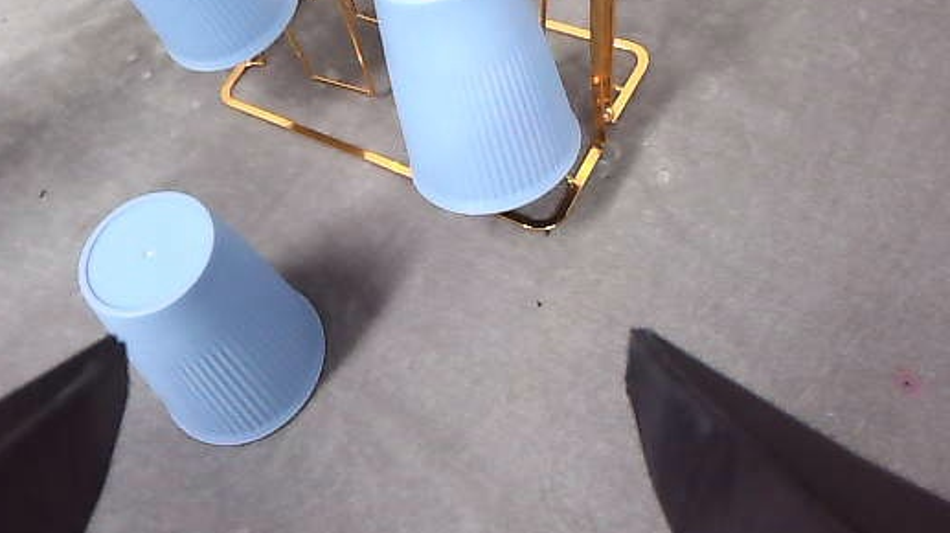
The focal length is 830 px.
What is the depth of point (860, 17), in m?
0.44
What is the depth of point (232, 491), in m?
0.37
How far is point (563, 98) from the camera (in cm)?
36.1
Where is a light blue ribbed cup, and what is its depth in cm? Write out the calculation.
Location: (221, 337)
Edges: (142, 375), (260, 257)
Size in the image = √((260 - 142)² + (375 - 257)²) = 167 px
True size ≈ 6.7 cm
Distance = focal length · true size / size in the image = 830 · 6.7 / 167 = 33.3 cm
